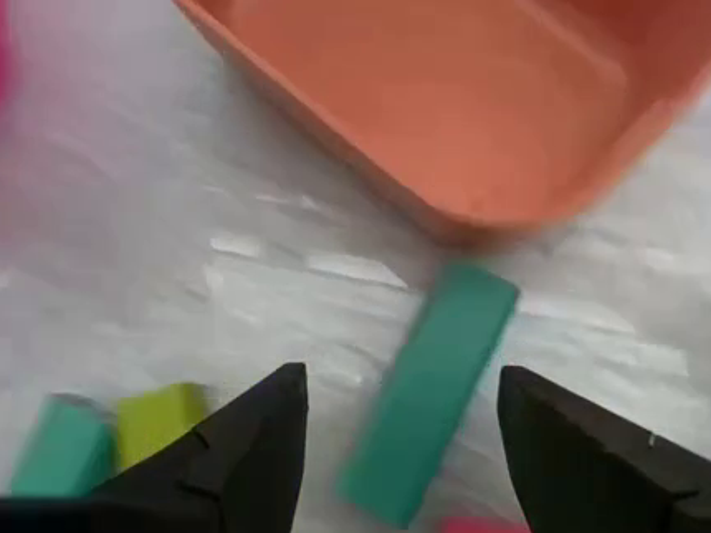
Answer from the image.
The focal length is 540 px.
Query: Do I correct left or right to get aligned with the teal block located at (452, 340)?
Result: right
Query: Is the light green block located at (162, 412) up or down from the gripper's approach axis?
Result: down
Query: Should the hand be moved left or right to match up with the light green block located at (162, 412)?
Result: left
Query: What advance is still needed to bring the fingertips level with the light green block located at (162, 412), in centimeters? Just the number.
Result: 4.6
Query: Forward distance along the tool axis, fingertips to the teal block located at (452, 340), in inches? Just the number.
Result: 1.9
